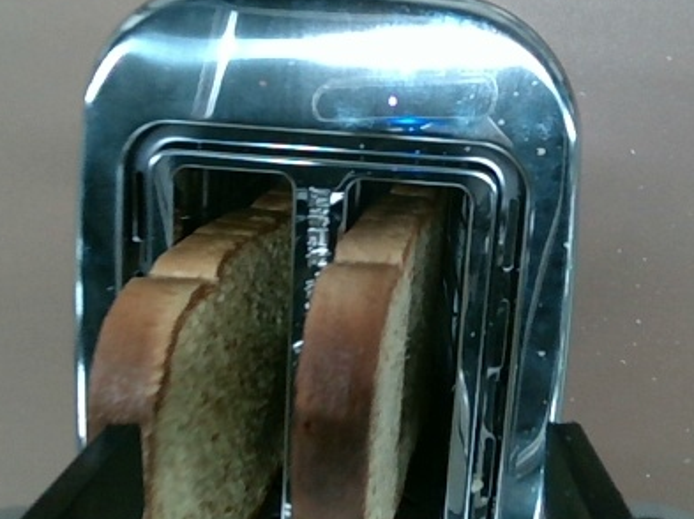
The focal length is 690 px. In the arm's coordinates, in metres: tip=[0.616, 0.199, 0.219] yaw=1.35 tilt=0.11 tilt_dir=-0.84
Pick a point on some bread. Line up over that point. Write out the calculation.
Bread: at (357, 405)
Where the gripper would land: (346, 437)
Error right in the image ≈ 0.002 m
Error up in the image ≈ 0.009 m
Image right, in the arm's axes = (cos(yaw), sin(yaw)) = (cos(1.35), sin(1.35)) = (0.219, 0.976)
Image up, in the arm's axes = (-sin(yaw), cos(yaw)) = (-0.976, 0.219)
Move = error right × image right + error up × image up = 0.002 × (0.219, 0.976) + 0.009 × (-0.976, 0.219) = (-0.008, 0.004) m
Goal = tip + move = (0.616, 0.199) + (-0.008, 0.004) = (0.608, 0.203) m
Distance to move = √((-0.008)² + 0.004²) = 0.009 m
Lined up already (within 0.02 m)? 0.009 < 0.02, so yes
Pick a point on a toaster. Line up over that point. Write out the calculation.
Toaster: at (334, 90)
Where the gripper would land: (346, 437)
Error right in the image ≈ -0.007 m
Error up in the image ≈ 0.080 m
Image right, in the arm's axes = (cos(yaw), sin(yaw)) = (cos(1.35), sin(1.35)) = (0.219, 0.976)
Image up, in the arm's axes = (-sin(yaw), cos(yaw)) = (-0.976, 0.219)
Move = error right × image right + error up × image up = -0.007 × (0.219, 0.976) + 0.080 × (-0.976, 0.219) = (-0.080, 0.011) m
Goal = tip + move = (0.616, 0.199) + (-0.080, 0.011) = (0.536, 0.210) m
Distance to move = √((-0.080)² + 0.011²) = 0.081 m
Lined up already (within 0.02 m)? 0.081 ≥ 0.02, so no
